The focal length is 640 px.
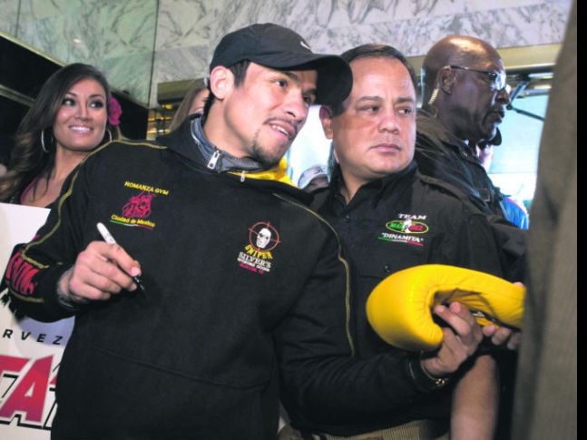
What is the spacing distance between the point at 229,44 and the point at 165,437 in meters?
0.95

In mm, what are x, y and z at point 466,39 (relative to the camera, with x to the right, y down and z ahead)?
(765, -797, 2855)

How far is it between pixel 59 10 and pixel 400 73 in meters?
4.26

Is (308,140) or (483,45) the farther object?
(308,140)

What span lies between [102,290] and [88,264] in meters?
0.06

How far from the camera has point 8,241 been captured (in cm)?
200

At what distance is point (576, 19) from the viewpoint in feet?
1.64

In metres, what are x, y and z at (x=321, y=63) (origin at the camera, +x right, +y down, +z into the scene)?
(0.07, -0.38, 1.54)

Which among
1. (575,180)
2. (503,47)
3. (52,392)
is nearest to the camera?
(575,180)

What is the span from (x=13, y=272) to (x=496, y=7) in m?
3.88

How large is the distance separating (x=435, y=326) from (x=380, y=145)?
72cm

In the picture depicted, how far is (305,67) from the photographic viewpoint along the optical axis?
1534 millimetres

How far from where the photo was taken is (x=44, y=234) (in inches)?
58.1

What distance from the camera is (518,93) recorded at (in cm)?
445

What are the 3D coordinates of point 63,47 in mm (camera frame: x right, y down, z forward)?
(-1868, -1397, 5196)

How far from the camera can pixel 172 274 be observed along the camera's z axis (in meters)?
1.32

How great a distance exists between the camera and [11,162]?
2.70 m

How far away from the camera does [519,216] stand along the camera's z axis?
107 inches

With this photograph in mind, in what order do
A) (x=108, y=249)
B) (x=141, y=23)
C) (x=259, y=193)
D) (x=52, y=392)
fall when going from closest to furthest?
(x=108, y=249) → (x=259, y=193) → (x=52, y=392) → (x=141, y=23)

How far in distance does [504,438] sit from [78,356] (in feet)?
3.37

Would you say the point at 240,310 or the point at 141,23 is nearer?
the point at 240,310

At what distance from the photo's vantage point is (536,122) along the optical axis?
4.98m

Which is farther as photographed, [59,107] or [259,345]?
[59,107]
